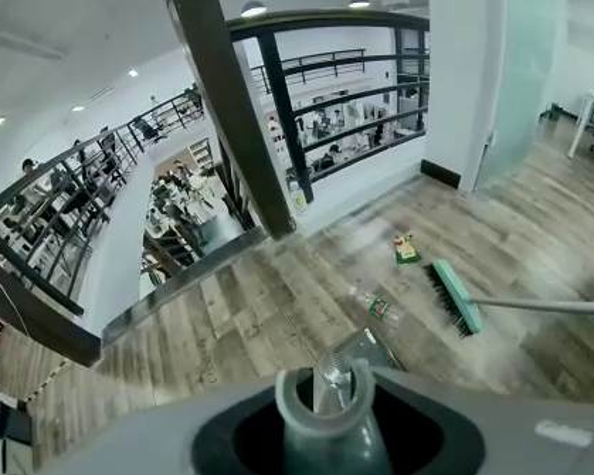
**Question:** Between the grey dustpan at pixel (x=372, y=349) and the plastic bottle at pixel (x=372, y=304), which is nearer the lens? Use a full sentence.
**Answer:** Comparing the plastic bottle at pixel (x=372, y=304) and the grey dustpan at pixel (x=372, y=349), the smaller distance from the camera belongs to the grey dustpan.

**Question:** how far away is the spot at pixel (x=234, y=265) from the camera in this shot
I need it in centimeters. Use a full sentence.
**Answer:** In this image, the depth of the spot at pixel (x=234, y=265) is roughly 116.3 centimeters.

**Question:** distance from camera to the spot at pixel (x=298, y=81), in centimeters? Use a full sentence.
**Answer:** The depth of the spot at pixel (x=298, y=81) is 625.7 centimeters.

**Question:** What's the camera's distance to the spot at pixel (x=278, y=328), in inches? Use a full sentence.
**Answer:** The camera sees the spot at pixel (x=278, y=328) at a depth of 32.7 inches.

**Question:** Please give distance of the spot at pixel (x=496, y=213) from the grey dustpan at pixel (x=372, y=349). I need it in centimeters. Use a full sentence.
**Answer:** A straight line from the spot at pixel (x=496, y=213) to the grey dustpan at pixel (x=372, y=349) would be 110.9 centimeters long.

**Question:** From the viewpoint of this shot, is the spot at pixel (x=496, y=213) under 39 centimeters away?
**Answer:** No

